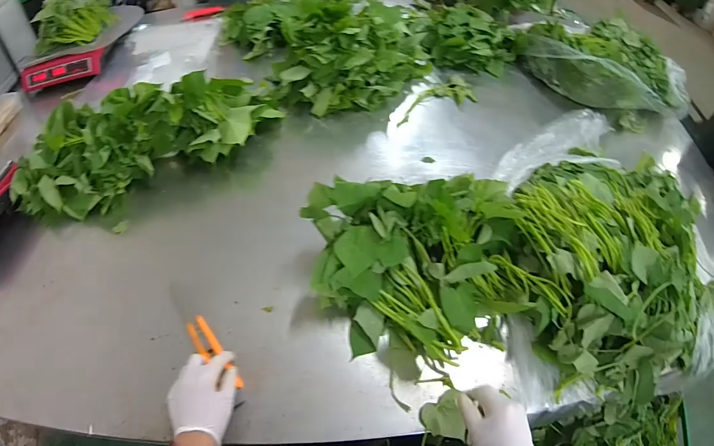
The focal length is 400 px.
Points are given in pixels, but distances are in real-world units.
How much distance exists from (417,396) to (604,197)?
1.458 ft

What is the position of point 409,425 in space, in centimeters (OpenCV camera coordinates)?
(7.1, 26.3, 46.8)

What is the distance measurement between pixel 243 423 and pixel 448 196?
41.5cm

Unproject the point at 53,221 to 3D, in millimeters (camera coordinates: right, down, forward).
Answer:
(-601, -19, 620)

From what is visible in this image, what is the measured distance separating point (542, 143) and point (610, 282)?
40.8 centimetres

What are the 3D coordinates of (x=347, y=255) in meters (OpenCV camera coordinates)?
(-0.013, 0.042, 0.520)

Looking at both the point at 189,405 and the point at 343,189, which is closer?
the point at 189,405

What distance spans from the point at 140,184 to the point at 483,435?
0.702 meters

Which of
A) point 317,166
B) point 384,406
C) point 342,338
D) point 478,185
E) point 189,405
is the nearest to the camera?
point 189,405

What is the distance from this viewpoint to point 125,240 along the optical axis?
1.991 ft

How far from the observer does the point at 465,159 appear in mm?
762

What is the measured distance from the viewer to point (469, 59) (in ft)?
3.107

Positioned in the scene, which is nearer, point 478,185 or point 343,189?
point 343,189

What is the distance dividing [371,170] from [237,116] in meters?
0.259

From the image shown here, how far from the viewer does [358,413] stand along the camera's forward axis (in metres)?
0.474

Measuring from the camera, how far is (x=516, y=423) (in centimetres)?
34.2

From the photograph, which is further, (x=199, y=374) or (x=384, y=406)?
(x=384, y=406)

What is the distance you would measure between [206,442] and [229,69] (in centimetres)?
86.2

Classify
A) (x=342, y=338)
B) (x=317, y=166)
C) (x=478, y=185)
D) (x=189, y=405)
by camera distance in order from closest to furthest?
1. (x=189, y=405)
2. (x=342, y=338)
3. (x=478, y=185)
4. (x=317, y=166)

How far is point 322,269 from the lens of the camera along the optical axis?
1.675 feet

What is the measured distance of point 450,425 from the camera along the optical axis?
0.468m

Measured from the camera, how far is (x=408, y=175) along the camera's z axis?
0.713 meters

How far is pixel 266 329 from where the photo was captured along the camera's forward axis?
534 millimetres
